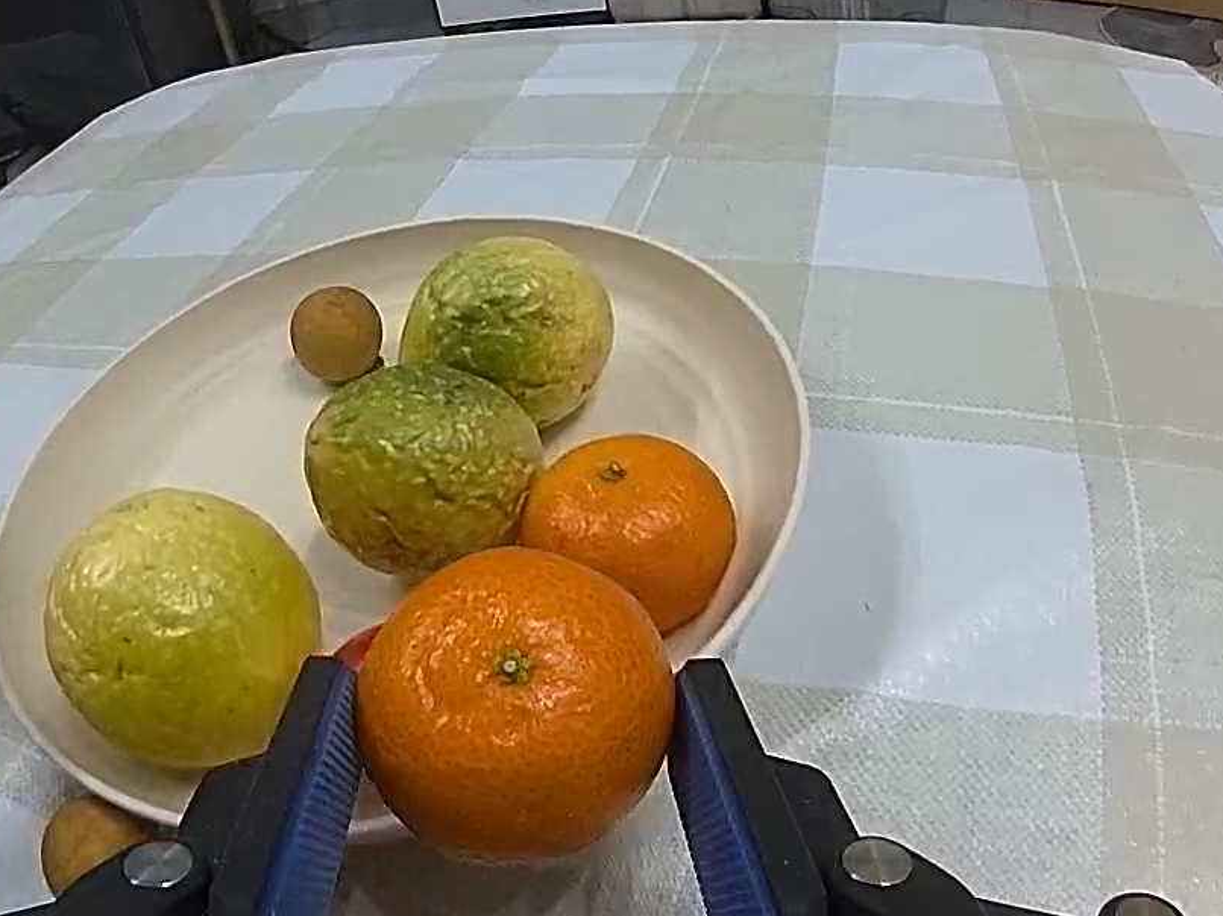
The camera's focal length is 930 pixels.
Would the robot find the orange near (515, 687) too wide for its fingers, which open to 0.02m? yes
Looking at this image, is the orange near (515, 687) placed to the right or the left of the cream plate near (204, 407)? right
In this photo, which way must the cream plate near (204, 407) travel vertically to reach the orange near (515, 687): up or down? down
Would a robot that picked up the cream plate near (204, 407) and carried it to the orange near (515, 687) need to move it farther from the camera or closer to the camera? closer
To bring the small brown fruit near (85, 831) to the orange near (515, 687), is the motion to the right or to the left in the image? right
Look at the cream plate near (204, 407). Is the small brown fruit near (85, 831) farther from the camera than that, or closer? closer
